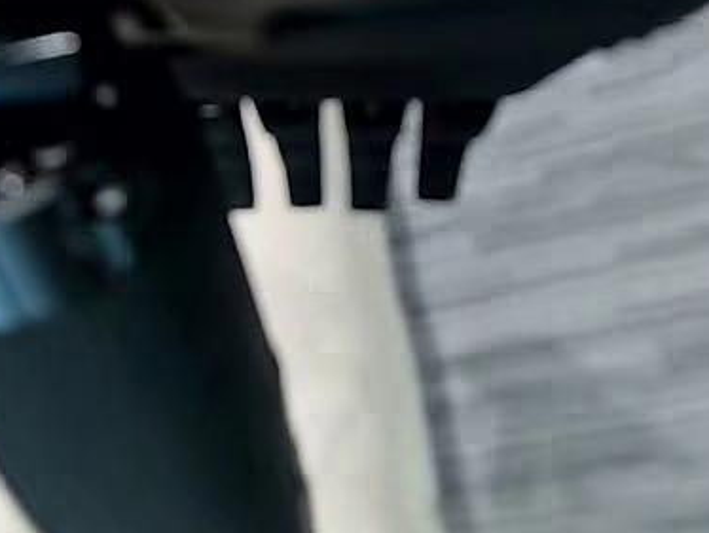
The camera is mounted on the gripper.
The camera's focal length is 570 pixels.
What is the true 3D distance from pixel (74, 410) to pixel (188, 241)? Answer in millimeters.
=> 20 millimeters
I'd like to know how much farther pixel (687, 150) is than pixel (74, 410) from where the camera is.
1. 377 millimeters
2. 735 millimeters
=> 2
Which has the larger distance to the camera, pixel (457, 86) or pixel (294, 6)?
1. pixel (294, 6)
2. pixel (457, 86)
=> 2
